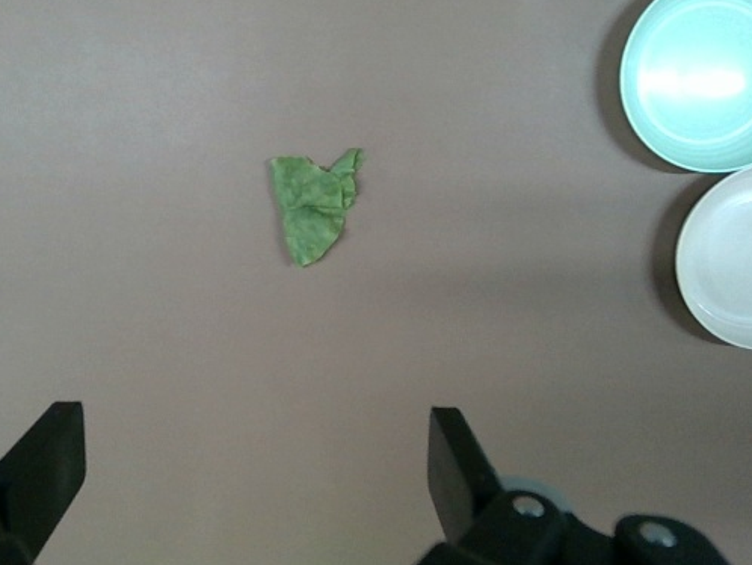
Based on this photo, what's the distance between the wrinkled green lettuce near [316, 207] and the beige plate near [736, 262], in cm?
approx 45.0 cm
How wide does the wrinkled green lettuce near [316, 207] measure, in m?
Just about 0.079 m.
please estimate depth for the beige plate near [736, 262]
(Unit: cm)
Its depth is about 61.6 cm.
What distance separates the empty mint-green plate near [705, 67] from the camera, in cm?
The depth is 59.4 cm.
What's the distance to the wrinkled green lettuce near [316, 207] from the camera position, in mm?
That's 620 mm.
